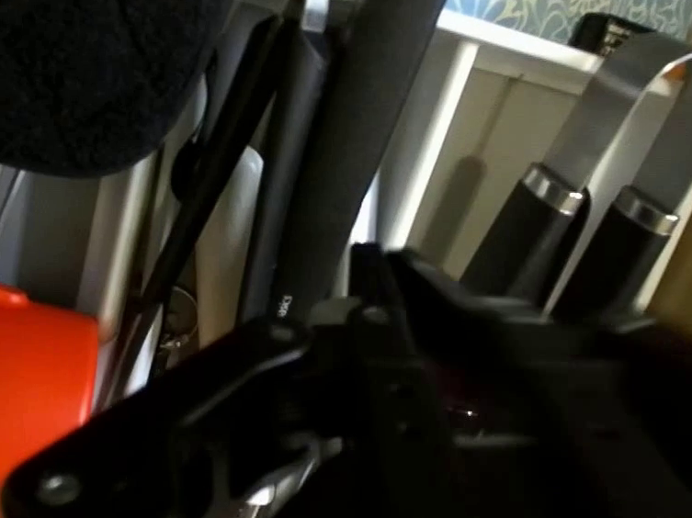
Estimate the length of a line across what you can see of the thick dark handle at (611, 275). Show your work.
Actual size ≈ 2.5 cm
Edge pixels: (581, 259), (639, 290)
Apparent size = √((639 − 581)² + (290 − 259)²) = 66 px
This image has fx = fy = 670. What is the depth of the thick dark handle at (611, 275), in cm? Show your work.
Distance = focal length × actual size / apparent size = 670 × 2.5 / 66 = 25.4 cm
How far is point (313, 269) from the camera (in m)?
0.251
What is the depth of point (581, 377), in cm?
10.3
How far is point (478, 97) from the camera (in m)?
0.296
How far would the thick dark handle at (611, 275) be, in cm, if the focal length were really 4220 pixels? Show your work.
Distance = focal length × actual size / apparent size = 4220 × 2.5 / 66 = 159.8 cm
